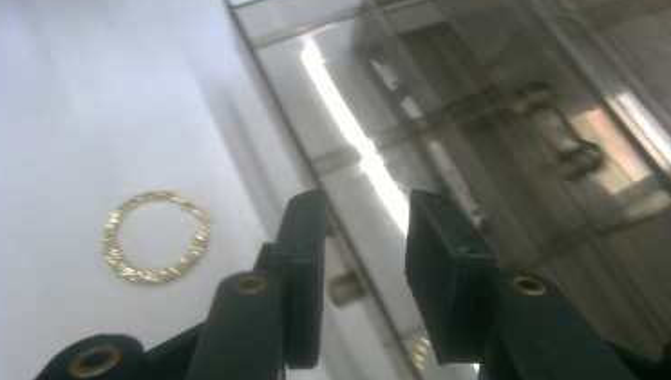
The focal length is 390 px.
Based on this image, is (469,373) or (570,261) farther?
(469,373)

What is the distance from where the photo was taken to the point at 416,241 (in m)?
0.09

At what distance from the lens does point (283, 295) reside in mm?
69

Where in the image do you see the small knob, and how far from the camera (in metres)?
(344,286), 0.136 metres

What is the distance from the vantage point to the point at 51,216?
0.17 m

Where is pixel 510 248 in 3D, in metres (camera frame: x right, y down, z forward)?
(0.078, 0.026, 0.174)

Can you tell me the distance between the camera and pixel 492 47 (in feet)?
0.48

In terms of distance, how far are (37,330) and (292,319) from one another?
0.14 meters

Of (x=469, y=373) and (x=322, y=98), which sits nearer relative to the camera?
(x=469, y=373)

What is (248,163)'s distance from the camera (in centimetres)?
20.0

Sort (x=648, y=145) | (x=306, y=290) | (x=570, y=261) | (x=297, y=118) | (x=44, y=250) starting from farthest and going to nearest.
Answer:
(x=297, y=118) → (x=44, y=250) → (x=570, y=261) → (x=648, y=145) → (x=306, y=290)

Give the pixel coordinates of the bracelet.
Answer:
(156,237)

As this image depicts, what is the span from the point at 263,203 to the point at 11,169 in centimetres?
11.7

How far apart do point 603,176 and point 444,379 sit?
10.9 cm

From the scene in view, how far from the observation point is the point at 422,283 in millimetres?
83

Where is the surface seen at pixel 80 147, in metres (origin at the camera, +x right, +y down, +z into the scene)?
(-0.124, -0.021, 0.190)

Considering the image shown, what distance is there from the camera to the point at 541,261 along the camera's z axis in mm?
161

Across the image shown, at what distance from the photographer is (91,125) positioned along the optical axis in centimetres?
19.5

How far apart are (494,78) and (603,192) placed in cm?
5.5
